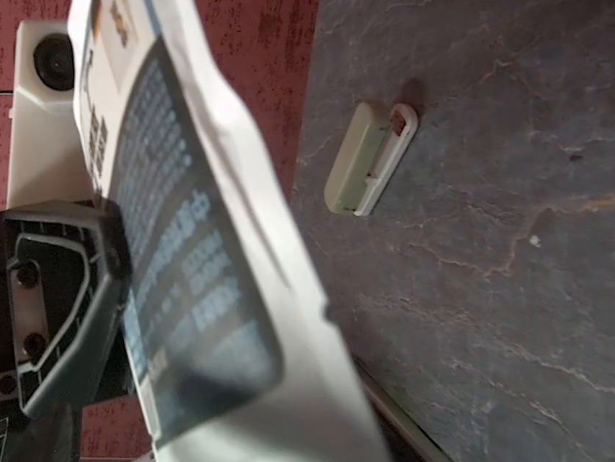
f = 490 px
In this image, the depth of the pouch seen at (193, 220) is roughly 8.6 cm.
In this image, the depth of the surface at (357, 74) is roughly 51.5 cm.
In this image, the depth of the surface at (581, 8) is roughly 31.7 cm.
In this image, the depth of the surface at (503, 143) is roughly 36.2 cm.
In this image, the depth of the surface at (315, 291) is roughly 7.5 cm.
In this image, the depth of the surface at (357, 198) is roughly 47.3 cm.
